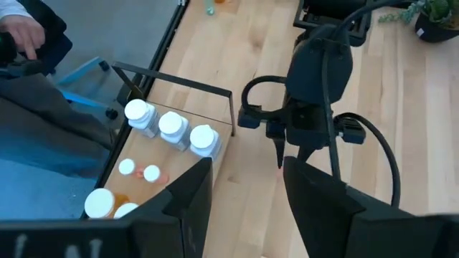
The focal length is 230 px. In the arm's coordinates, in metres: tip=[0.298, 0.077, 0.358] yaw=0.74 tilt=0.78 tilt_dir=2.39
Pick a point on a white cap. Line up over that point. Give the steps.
White cap: at (99, 203)
Where the gripper would land: (249, 215)
Error right in the picture ≈ -0.235 m
Error up in the picture ≈ 0.011 m
Picture right, in the arm's axes = (cos(yaw), sin(yaw)) = (cos(0.74), sin(0.74)) = (0.738, 0.674)
Picture up, in the arm's axes = (-sin(yaw), cos(yaw)) = (-0.674, 0.738)
Move = error right · picture right + error up · picture up = -0.235 · (0.738, 0.674) + 0.011 · (-0.674, 0.738) = (-0.181, -0.150) m
Target = tip + move = (0.298, 0.077) + (-0.181, -0.150) = (0.117, -0.073) m
Distance to move = √((-0.181)² + (-0.150)²) = 0.235 m
Lined up before moving (within 0.02 m)? 0.235 ≥ 0.02, so no
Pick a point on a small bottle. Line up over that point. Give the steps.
Small bottle: at (140, 112)
Where the gripper would land: (249, 215)
Error right in the picture ≈ -0.181 m
Error up in the picture ≈ 0.158 m
Picture right, in the arm's axes = (cos(yaw), sin(yaw)) = (cos(0.74), sin(0.74)) = (0.738, 0.674)
Picture up, in the arm's axes = (-sin(yaw), cos(yaw)) = (-0.674, 0.738)
Move = error right · picture right + error up · picture up = -0.181 · (0.738, 0.674) + 0.158 · (-0.674, 0.738) = (-0.240, -0.005) m
Target = tip + move = (0.298, 0.077) + (-0.240, -0.005) = (0.058, 0.072) m
Distance to move = √((-0.240)² + (-0.005)²) = 0.240 m
Lined up before moving (within 0.02 m)? 0.240 ≥ 0.02, so no
